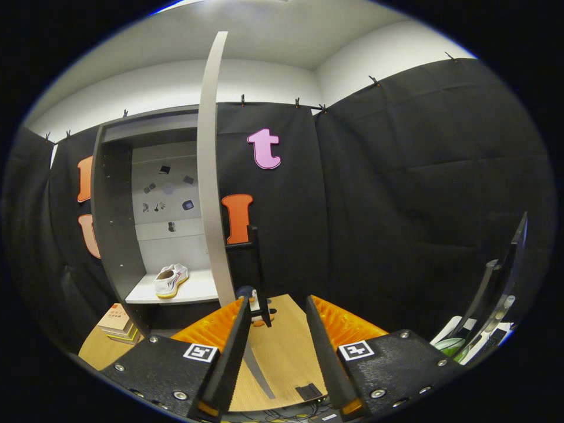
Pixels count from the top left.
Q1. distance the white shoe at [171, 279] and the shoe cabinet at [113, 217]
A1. approximately 31.7 centimetres

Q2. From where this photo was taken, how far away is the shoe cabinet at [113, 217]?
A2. approximately 45.8 centimetres

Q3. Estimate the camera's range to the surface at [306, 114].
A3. approximately 116.2 centimetres

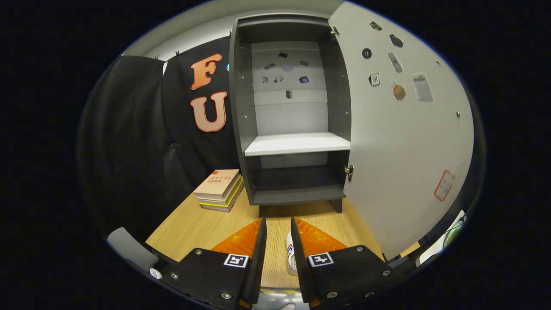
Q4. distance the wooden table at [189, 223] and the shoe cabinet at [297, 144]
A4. approximately 58.3 centimetres

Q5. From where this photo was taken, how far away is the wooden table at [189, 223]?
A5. approximately 46.1 centimetres

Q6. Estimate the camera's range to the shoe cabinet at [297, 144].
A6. approximately 45.6 centimetres

